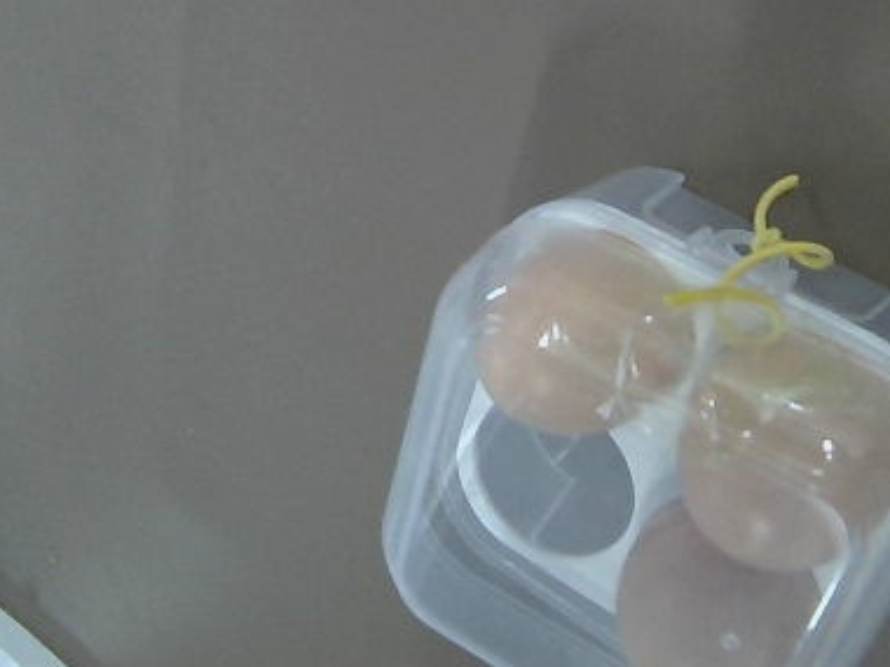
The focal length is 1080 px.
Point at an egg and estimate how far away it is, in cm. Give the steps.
Pixel: (713, 626)
Edge pixels: (622, 577), (785, 664)
Span in the image = sqrt((785 - 622)**2 + (664 - 577)**2) = 185 px
Actual span ~ 3.6 cm
Distance = focal length * actual span / span in the image = 1080 * 3.6 / 185 = 21.0 cm
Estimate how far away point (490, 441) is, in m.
0.271
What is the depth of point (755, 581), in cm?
21.3
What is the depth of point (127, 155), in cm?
36.4
